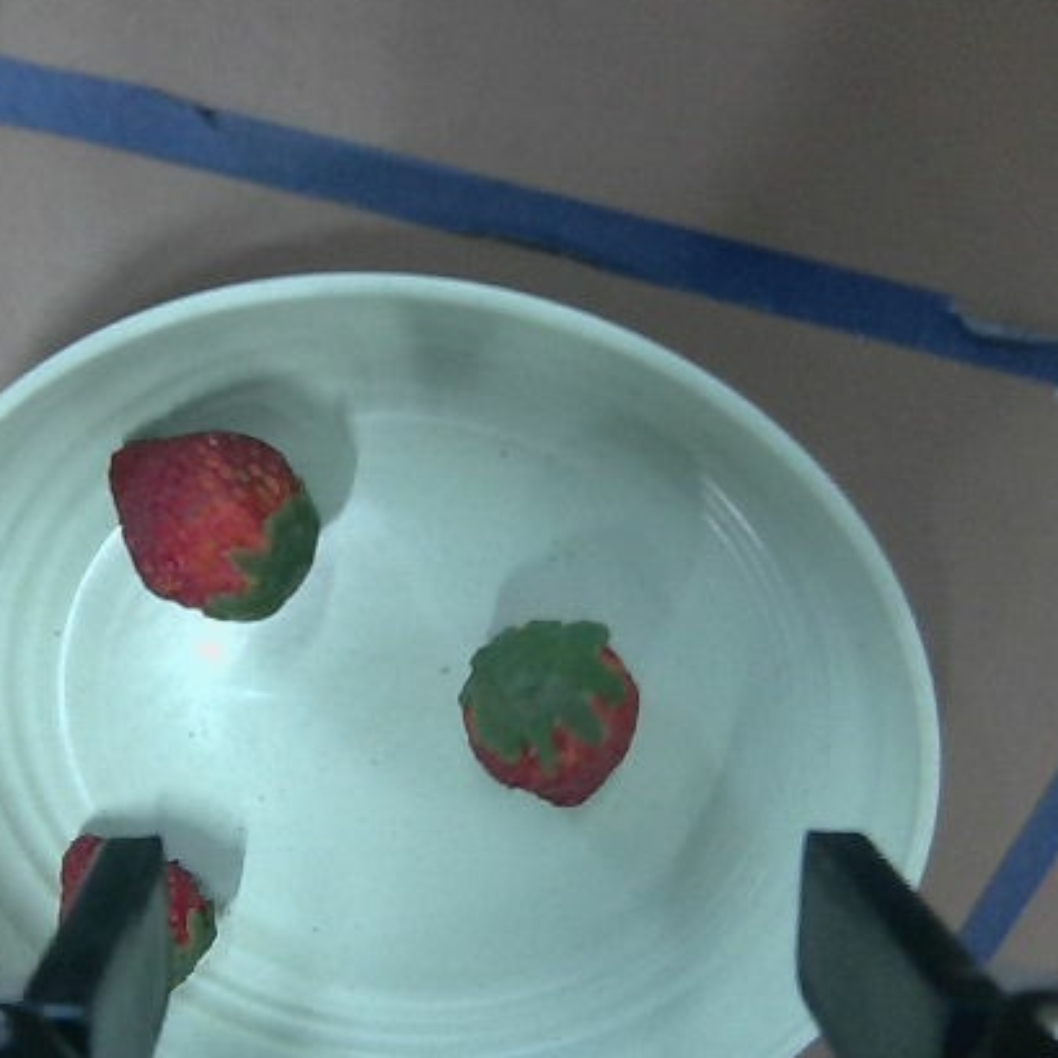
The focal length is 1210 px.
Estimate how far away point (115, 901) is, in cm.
12.7
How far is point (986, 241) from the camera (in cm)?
19.1
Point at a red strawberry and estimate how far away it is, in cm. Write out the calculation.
Position in the image: (215, 516)
Edges: (124, 539), (317, 515)
Size in the image = √((317 − 124)² + (539 − 515)²) = 194 px
Actual size ≈ 3.2 cm
Depth = focal length × actual size ÷ size in the image = 1210 × 3.2 ÷ 194 = 20.0 cm
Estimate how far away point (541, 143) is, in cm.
19.1
